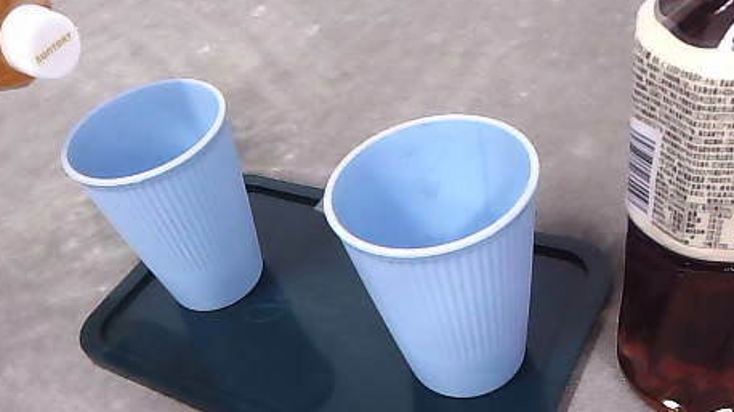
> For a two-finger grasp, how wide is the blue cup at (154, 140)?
7.2 cm
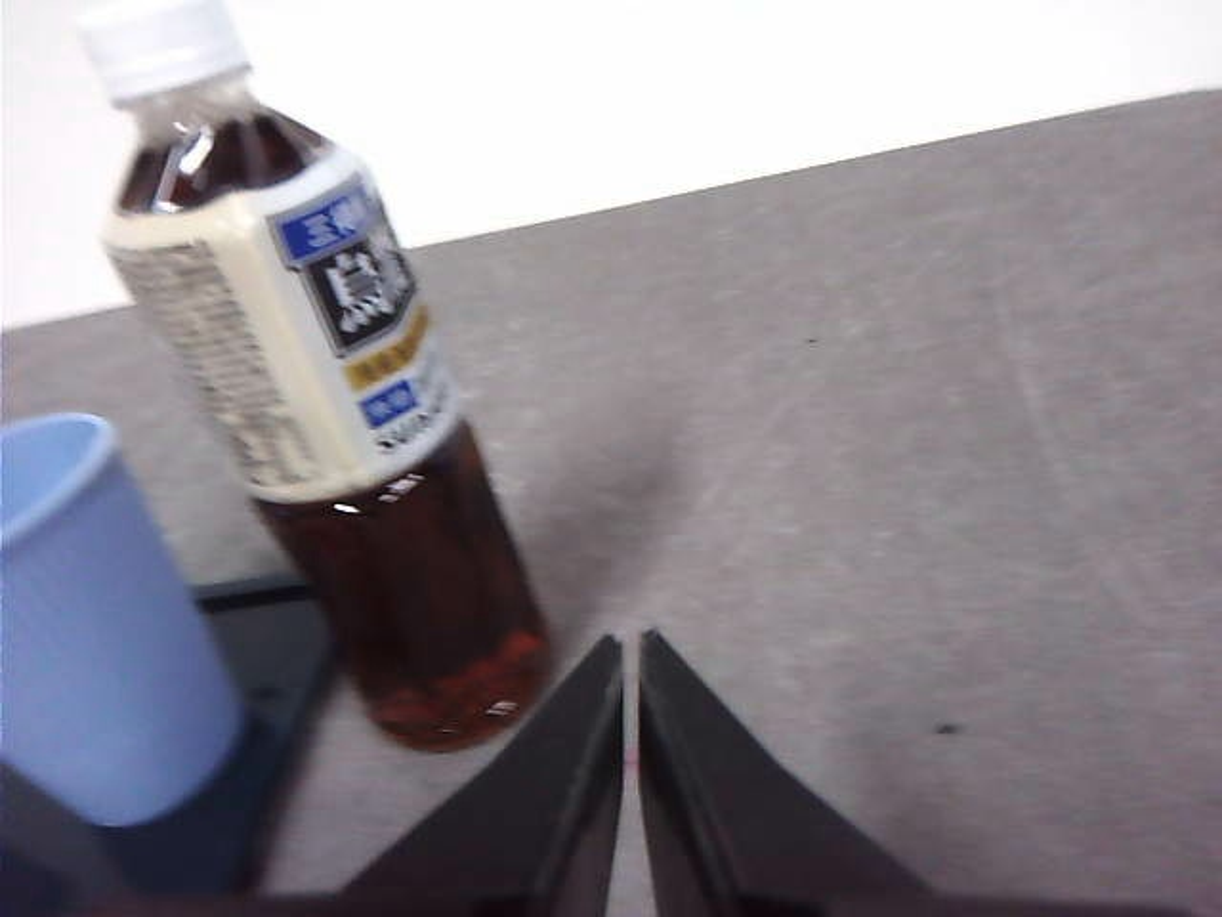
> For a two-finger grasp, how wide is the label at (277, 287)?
5.9 cm
